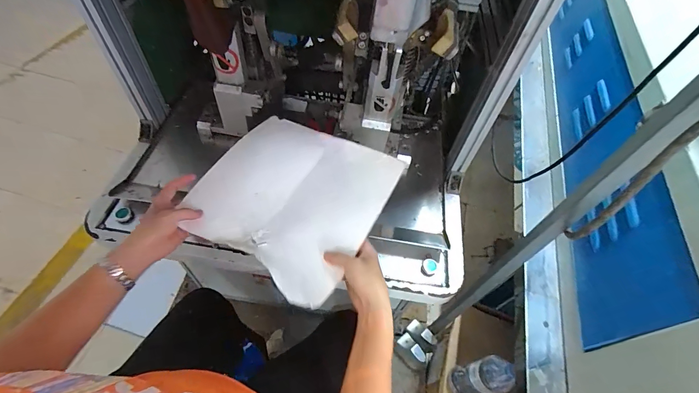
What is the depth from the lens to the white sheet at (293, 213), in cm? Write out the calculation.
Edges: (391, 155), (288, 302)
Actual span parallel to the image plane ≈ 29.1 cm
Span in the image = √((391 - 288)² + (302 - 155)²) = 179 px
Focal length ≈ 330 px
Depth = focal length × actual span / span in the image = 330 × 29.1 / 179 = 53.6 cm
